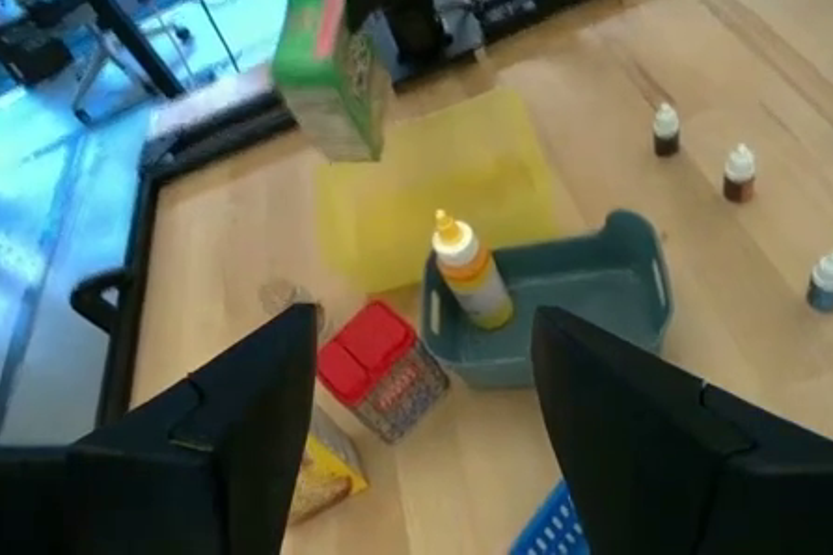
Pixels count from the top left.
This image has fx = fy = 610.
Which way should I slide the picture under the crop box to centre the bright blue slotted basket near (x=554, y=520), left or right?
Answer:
left
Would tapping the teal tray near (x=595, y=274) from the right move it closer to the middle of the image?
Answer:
yes
